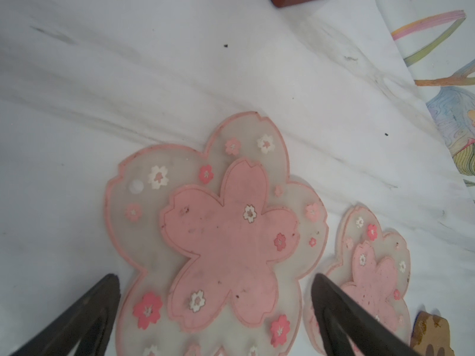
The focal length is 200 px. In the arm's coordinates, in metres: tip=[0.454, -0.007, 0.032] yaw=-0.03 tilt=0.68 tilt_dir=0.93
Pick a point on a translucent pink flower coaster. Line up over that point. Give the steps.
Translucent pink flower coaster: pixel (219, 230)
Where the gripper would land: (196, 270)
Gap right in the image ≈ 0.013 m
Gap up in the image ≈ 0.019 m
Image right, in the arm's axes = (cos(yaw), sin(yaw)) = (cos(-0.03), sin(-0.03)) = (1.000, -0.030)
Image up, in the arm's axes = (-sin(yaw), cos(yaw)) = (0.030, 1.000)
Move = gap right × image right + gap up × image up = 0.013 × (1.000, -0.030) + 0.019 × (0.030, 1.000) = (0.014, 0.019) m
Target = tip + move = (0.454, -0.007) + (0.014, 0.019) = (0.468, 0.012) m
Length of the move = √(0.014² + 0.019²) = 0.024 m
Lined up to begin with (within 0.02 m)? 0.024 ≥ 0.02, so no
